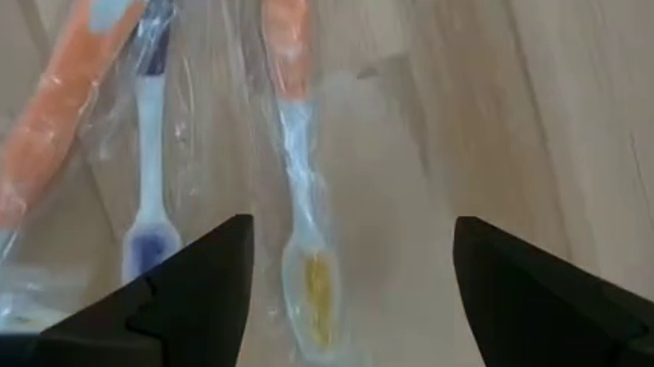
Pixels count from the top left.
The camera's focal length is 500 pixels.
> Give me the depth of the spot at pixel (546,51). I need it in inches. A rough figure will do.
Somewhere near 6 in.
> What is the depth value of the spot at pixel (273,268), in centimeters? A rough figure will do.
Somewhere near 13 cm.
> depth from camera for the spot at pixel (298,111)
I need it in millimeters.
About 127 mm from the camera.
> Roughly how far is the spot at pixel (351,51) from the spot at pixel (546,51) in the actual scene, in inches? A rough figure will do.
Roughly 2 in.
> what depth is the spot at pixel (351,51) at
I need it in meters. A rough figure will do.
The camera is 0.13 m from the spot at pixel (351,51).
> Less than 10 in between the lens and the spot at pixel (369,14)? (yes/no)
yes
